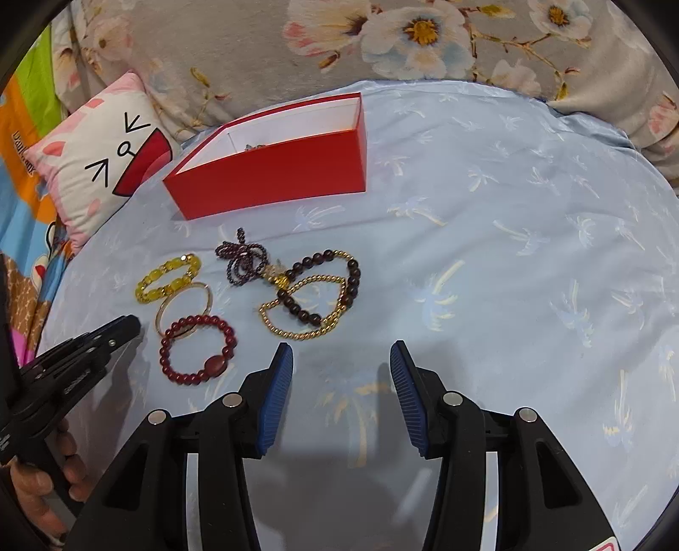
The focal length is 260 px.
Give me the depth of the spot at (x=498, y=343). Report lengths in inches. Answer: 5.2 in.
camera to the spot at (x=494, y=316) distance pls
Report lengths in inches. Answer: 5.6 in.
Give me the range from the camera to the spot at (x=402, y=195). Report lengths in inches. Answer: 9.2 in.
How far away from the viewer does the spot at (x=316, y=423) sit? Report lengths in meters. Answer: 0.126 m.
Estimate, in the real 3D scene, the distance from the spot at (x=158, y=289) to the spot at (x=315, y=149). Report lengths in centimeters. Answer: 19.7 cm.
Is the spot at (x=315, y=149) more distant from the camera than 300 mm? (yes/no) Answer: No.
